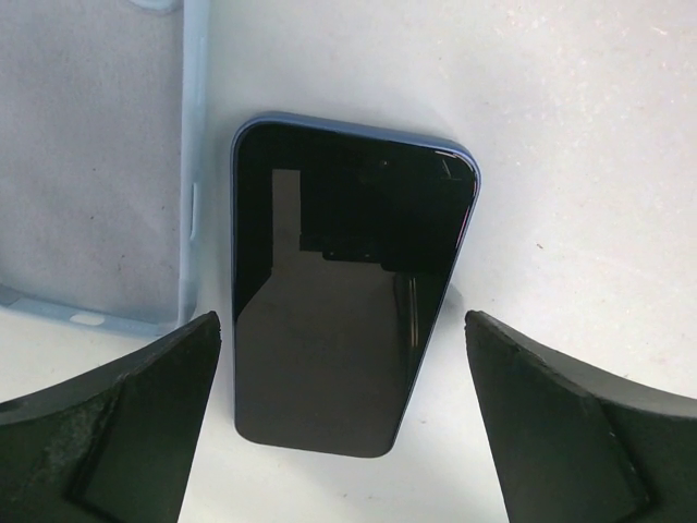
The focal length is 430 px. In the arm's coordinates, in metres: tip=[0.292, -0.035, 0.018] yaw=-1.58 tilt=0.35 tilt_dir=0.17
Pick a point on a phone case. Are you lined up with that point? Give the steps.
Phone case: at (102, 78)
Where the gripper would land: (347, 309)
Error right in the image ≈ -0.067 m
Error up in the image ≈ 0.076 m
Image right, in the arm's axes = (cos(yaw), sin(yaw)) = (cos(-1.58), sin(-1.58)) = (-0.009, -1.000)
Image up, in the arm's axes = (-sin(yaw), cos(yaw)) = (1.000, -0.009)
Move = error right · image right + error up · image up = -0.067 · (-0.009, -1.000) + 0.076 · (1.000, -0.009) = (0.077, 0.066) m
Target = tip + move = (0.292, -0.035) + (0.077, 0.066) = (0.369, 0.031) m
Length of the move = √(0.077² + 0.066²) = 0.101 m
Lined up (within 0.02 m)? 0.101 ≥ 0.02, so no
